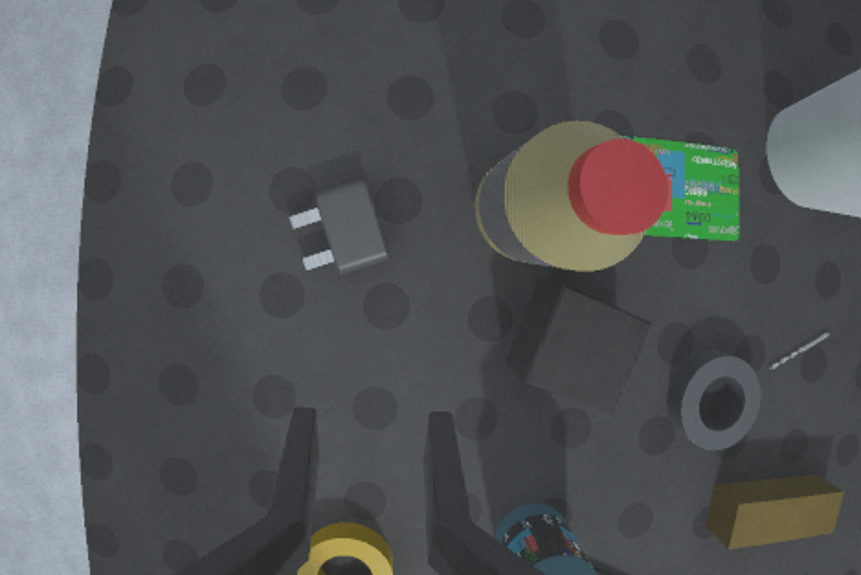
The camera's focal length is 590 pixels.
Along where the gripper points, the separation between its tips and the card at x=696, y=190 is 193 millimeters.
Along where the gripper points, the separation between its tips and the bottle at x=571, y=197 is 78 millimeters.
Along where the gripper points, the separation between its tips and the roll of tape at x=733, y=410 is 122 millimeters.
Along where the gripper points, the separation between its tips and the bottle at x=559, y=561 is 45 millimeters.
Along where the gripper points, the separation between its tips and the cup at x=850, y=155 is 129 millimeters.
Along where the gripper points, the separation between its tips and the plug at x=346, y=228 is 165 millimeters.
